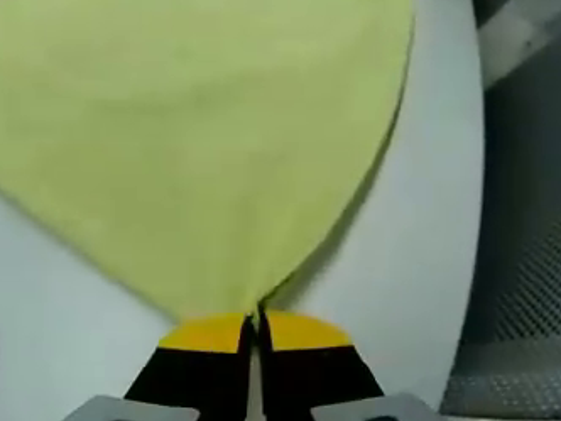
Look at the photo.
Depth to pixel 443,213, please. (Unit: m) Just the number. 0.178
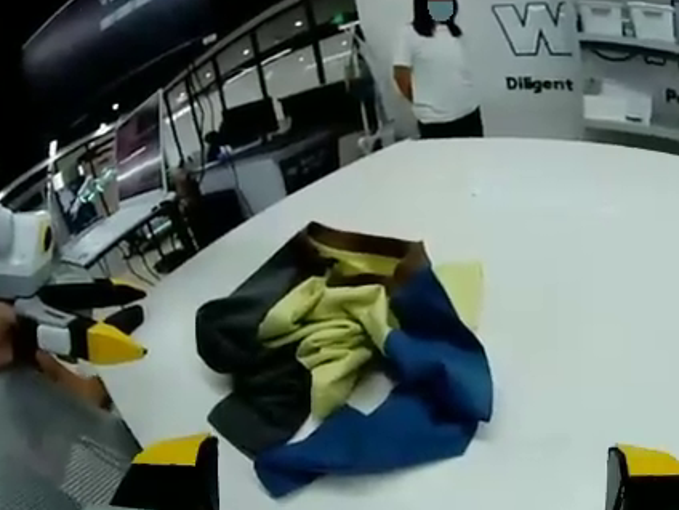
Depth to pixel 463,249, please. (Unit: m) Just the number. 0.406
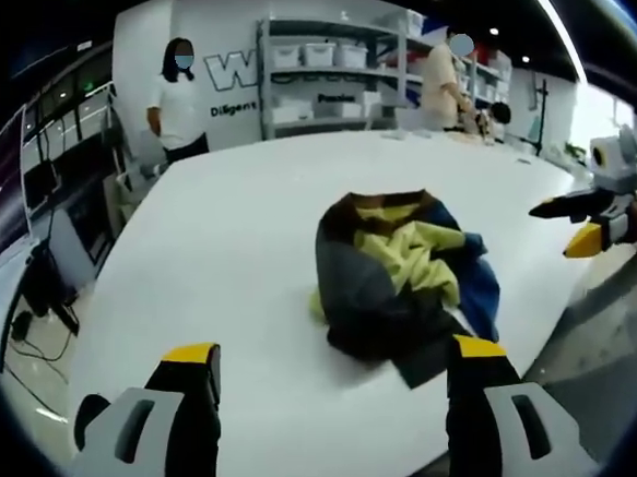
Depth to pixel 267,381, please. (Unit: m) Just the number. 0.179
